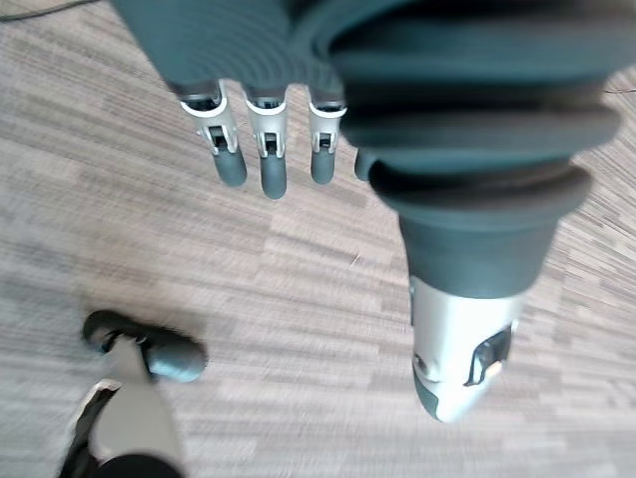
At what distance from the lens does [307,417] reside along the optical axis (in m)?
0.640

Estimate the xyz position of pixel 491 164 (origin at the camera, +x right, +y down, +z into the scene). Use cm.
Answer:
(3.6, -1.6, 6.3)

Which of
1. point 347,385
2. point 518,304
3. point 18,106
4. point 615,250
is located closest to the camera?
point 518,304

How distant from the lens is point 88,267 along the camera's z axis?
0.500 metres

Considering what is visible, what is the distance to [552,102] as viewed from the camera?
68mm

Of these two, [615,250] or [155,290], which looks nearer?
[155,290]

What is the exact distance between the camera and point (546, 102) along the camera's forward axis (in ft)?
0.222

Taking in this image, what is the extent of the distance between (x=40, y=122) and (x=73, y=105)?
53mm

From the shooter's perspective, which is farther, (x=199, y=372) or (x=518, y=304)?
(x=199, y=372)

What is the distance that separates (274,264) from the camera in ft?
2.012

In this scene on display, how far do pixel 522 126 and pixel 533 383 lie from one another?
1.125 meters

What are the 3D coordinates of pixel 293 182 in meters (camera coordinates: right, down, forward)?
(-0.051, -0.117, 0.627)

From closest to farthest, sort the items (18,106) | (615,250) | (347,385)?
(18,106) → (347,385) → (615,250)

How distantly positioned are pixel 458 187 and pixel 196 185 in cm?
55.3

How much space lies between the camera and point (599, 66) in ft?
0.225

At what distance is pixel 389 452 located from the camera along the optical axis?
71.3cm

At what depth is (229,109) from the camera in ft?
0.426

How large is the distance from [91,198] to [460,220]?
23.04 inches

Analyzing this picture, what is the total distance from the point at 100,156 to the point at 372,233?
1.730ft

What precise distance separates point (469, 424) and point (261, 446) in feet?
1.876

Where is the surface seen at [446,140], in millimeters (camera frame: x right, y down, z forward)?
(26, -20, 60)

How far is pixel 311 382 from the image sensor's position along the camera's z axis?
643 mm

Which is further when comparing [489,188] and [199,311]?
[199,311]
